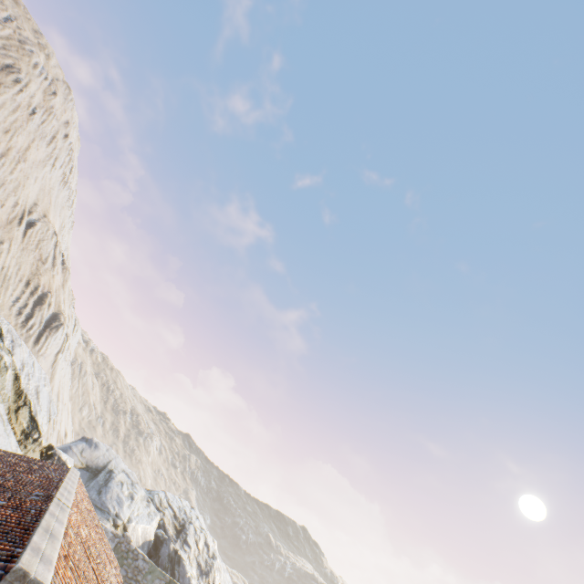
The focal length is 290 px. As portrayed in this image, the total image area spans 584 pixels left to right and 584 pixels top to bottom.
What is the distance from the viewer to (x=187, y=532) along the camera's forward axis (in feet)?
88.0

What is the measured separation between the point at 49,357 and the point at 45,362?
117 centimetres

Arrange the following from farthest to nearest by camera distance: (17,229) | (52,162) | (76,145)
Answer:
1. (76,145)
2. (52,162)
3. (17,229)

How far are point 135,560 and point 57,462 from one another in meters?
7.76

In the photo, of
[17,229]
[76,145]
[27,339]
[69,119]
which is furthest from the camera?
[76,145]

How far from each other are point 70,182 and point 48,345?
4247cm

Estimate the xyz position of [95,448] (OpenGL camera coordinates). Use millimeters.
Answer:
(-15826, -12595, -23500)

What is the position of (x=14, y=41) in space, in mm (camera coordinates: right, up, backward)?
(-42910, 38682, -45094)

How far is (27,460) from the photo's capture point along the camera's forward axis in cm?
1095

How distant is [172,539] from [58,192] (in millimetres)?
63475

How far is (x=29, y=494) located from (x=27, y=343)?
3884 cm

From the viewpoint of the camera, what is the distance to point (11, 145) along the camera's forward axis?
40750 millimetres

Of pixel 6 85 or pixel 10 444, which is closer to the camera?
pixel 10 444

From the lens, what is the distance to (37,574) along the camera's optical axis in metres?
3.37

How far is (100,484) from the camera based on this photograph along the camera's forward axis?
20719mm

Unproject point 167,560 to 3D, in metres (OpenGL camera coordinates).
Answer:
(-8.96, -19.34, -21.02)

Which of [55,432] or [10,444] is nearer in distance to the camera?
[10,444]

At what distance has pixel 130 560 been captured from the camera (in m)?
17.9

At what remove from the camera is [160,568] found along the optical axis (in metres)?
18.5

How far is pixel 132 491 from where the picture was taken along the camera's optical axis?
22.5 m

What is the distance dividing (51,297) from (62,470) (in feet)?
134

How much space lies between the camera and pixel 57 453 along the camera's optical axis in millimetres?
17484
